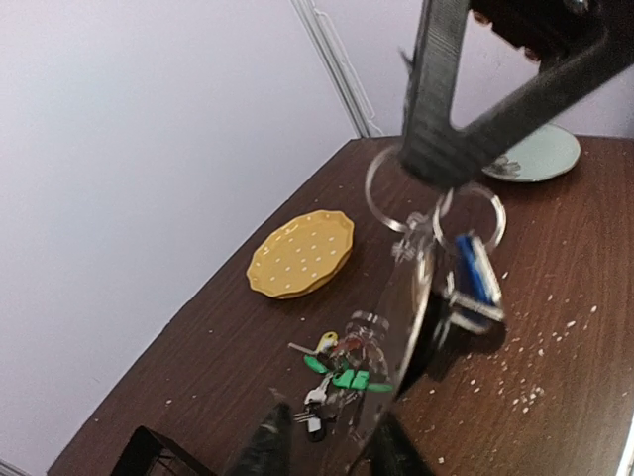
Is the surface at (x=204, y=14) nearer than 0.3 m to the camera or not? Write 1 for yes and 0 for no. 0
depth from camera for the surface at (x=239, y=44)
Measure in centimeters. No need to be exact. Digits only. 61
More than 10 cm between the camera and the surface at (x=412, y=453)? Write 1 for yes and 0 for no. 0
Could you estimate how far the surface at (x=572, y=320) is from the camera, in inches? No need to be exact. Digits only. 11
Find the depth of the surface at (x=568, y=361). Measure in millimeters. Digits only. 249
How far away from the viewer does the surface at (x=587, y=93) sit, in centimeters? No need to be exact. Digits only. 6
